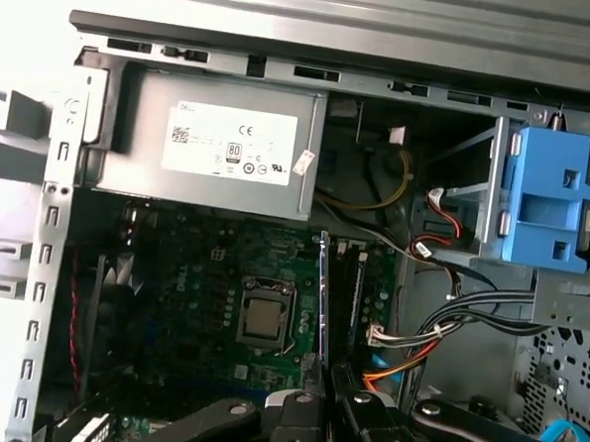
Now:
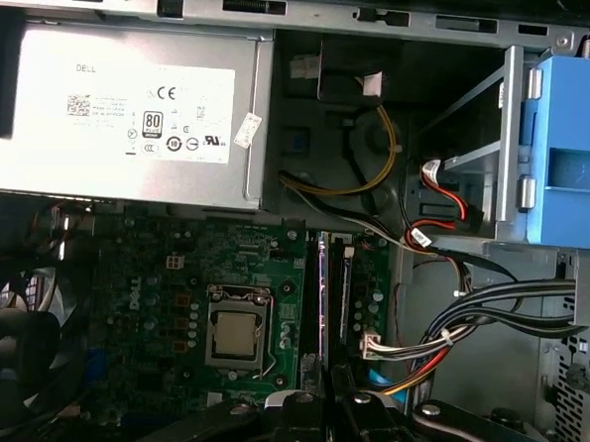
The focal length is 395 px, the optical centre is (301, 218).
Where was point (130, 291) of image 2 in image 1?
[178, 276]
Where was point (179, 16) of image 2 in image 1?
[261, 76]
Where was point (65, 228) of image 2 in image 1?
[133, 219]
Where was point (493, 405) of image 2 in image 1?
[472, 392]
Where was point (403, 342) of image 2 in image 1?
[401, 333]
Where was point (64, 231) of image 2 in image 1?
[133, 222]
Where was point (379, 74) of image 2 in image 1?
[402, 128]
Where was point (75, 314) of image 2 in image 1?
[141, 290]
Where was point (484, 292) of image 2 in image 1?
[470, 297]
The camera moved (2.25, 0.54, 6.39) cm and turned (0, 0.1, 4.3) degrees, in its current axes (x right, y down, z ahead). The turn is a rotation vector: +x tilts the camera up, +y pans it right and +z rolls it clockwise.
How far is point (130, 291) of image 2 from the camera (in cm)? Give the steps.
In image 1: (178, 276)
Lens distortion: small
With the camera's turn undone = (178, 276) rotated by (0, -0.1, -4.3) degrees = (182, 285)
Disparity in x = 182 − 130 = 52 px
Pixels from centre = 182 − 301 = -119 px
Depth = (focal length × move right − pixels from centre × move ahead) ÷ disparity = (395 × 2.25 − (-119) × 6.39) ÷ 52 = (888.75 − (-760.41)) ÷ 52 = 1649.16 ÷ 52 = 31.7 cm
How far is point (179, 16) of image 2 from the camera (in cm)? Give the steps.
In image 1: (261, 76)
Lens distortion: small
With the camera's turn undone = (261, 76) rotated by (0, -0.1, -4.3) degrees = (250, 79)
Disparity in x = 250 − 179 = 71 px
Pixels from centre = 250 − 301 = -51 px
Depth = (focal length × move right − pixels from centre × move ahead) ÷ disparity = (395 × 2.25 − (-51) × 6.39) ÷ 71 = (888.75 − (-325.89)) ÷ 71 = 1214.64 ÷ 71 = 17.1 cm
